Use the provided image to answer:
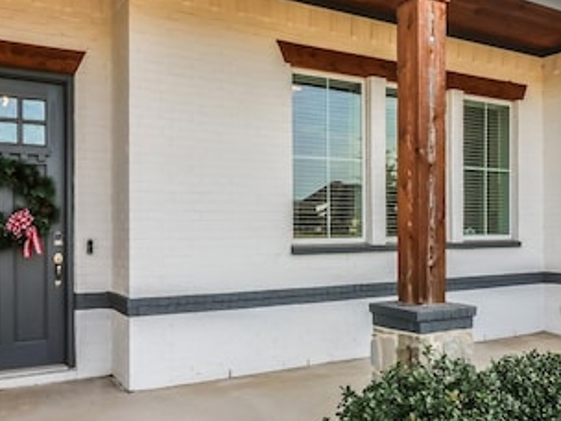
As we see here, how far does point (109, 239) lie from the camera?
5.26m

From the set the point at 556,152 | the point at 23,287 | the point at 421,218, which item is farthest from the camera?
the point at 556,152

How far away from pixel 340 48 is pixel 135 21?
1.87 m

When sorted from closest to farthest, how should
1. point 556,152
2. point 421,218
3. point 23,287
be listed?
point 421,218 → point 23,287 → point 556,152

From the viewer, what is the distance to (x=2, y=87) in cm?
505

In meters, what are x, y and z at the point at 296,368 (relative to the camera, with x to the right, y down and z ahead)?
(0.15, 1.41, 5.39)

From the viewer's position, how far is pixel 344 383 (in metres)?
4.92

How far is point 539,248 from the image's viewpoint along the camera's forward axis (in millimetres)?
6871

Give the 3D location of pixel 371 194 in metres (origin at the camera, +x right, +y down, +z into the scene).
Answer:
(0.90, -0.15, 5.92)

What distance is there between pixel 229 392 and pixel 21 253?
1945mm

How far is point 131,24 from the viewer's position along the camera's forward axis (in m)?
4.92

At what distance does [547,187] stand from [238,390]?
4389 mm

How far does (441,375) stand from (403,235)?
1.10 metres

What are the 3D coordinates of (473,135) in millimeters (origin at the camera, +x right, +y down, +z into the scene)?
(2154, -828, 6656)

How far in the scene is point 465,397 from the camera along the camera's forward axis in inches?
116

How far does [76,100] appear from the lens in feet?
17.1

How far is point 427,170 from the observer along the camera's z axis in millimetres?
3911

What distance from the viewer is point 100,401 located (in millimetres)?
4537

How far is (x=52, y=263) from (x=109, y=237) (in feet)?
1.55

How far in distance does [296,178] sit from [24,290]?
239cm

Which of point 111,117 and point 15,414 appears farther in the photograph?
point 111,117

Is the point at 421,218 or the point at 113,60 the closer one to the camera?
the point at 421,218

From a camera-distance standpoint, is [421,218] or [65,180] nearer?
[421,218]
